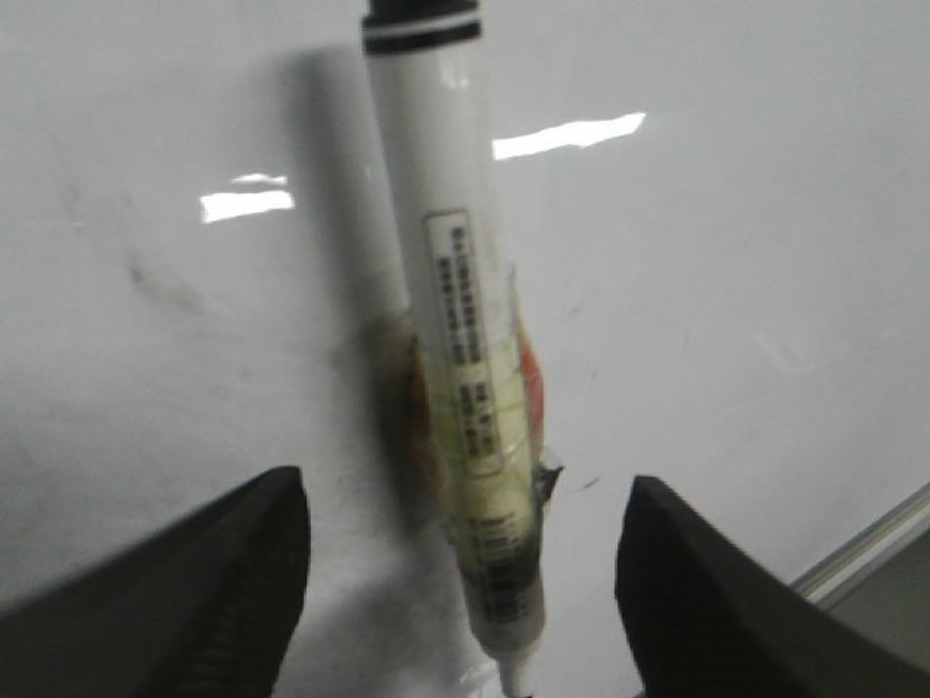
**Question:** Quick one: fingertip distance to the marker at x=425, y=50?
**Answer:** About 2.9 inches from the marker at x=425, y=50.

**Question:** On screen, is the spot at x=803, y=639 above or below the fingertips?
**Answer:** The spot at x=803, y=639 appears below the fingertips in the picture.

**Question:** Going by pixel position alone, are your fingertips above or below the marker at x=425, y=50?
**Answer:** The fingertips appear below the marker at x=425, y=50 in the picture.

